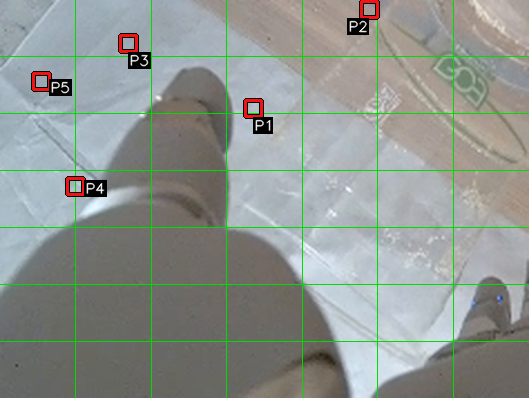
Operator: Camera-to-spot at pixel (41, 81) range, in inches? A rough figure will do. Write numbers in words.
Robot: Thirty-six inches.
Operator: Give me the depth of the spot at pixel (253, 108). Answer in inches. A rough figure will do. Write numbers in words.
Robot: Twenty-seven inches.
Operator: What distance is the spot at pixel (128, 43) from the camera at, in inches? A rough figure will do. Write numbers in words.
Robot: Thirty-four inches.
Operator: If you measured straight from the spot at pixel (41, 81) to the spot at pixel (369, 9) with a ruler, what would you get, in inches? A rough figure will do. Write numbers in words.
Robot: Twenty-nine inches.
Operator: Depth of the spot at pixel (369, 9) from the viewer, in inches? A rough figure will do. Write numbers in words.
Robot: Twelve inches.
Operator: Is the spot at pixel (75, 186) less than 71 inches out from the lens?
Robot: Yep.
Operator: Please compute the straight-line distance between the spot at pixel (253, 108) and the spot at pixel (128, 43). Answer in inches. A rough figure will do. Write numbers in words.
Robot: Eleven inches.
